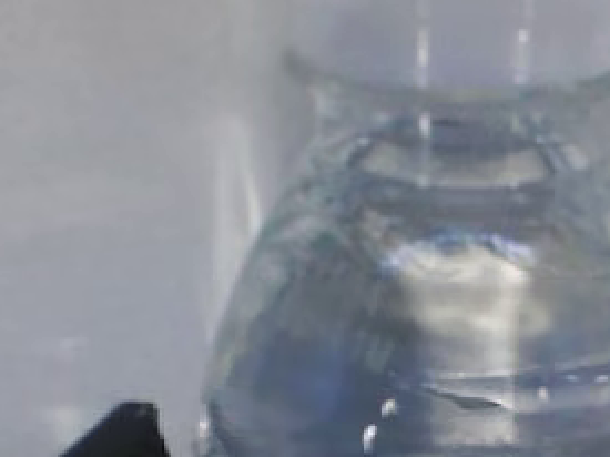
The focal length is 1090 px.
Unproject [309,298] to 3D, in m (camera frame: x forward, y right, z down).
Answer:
(0.135, 0.001, 0.009)

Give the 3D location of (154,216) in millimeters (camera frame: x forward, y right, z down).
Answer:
(144, -19, -2)

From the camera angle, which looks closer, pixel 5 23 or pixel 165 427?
pixel 165 427

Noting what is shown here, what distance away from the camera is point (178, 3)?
13.2 centimetres

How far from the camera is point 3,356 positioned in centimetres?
15.6

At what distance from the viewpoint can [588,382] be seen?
13.3 centimetres

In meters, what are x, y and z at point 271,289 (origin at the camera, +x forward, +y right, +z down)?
(0.140, -0.004, 0.008)

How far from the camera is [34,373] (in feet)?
0.514

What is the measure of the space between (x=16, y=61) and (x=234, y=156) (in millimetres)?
28

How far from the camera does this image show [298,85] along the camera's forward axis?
0.440 feet

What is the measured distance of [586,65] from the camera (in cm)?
12.7

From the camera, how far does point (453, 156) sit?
13.1cm

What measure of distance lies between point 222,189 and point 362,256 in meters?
0.021

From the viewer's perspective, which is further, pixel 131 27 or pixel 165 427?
pixel 131 27

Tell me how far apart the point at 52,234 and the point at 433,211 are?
50 mm

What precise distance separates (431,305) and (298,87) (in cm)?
3.1

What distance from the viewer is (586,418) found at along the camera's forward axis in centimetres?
13.0

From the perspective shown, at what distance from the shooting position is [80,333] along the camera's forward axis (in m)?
0.153

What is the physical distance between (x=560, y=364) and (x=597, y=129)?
0.029 meters

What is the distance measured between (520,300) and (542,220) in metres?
0.010
